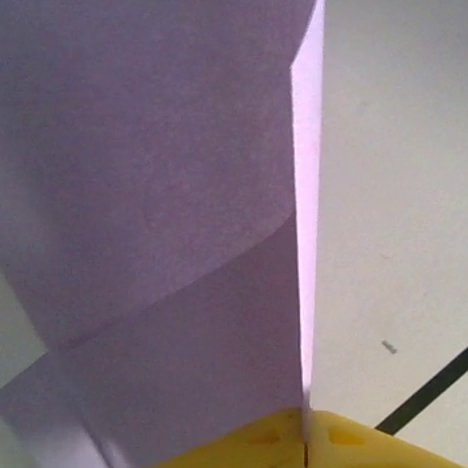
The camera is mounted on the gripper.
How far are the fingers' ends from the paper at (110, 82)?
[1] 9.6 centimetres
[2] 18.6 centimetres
[1] 9.6 centimetres
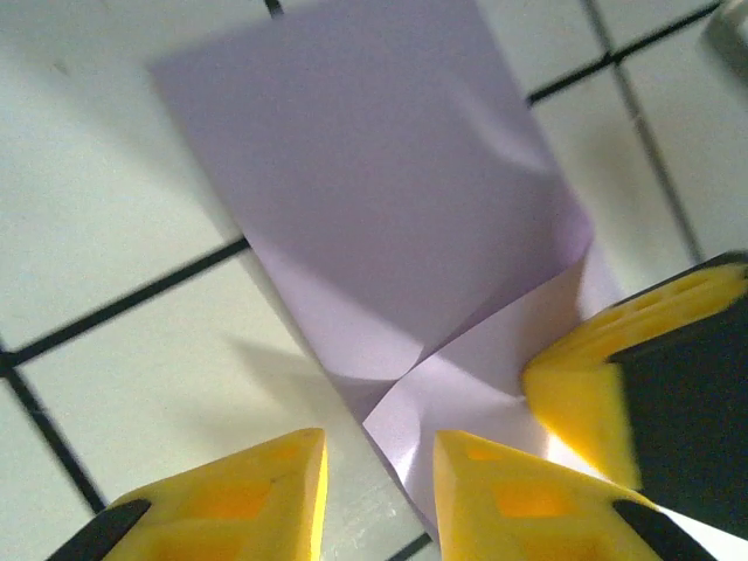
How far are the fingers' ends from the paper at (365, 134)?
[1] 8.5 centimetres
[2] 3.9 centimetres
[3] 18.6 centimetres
[1] 8.5 centimetres
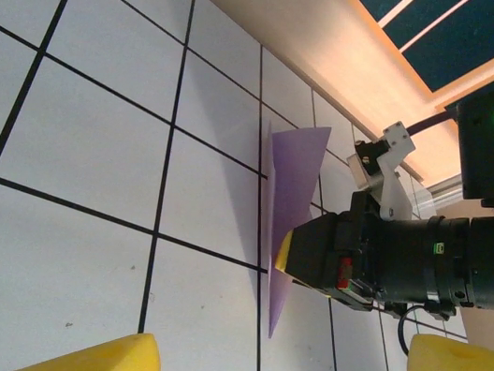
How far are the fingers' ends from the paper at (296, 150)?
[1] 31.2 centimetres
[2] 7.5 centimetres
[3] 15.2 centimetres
[1] 31.2 centimetres
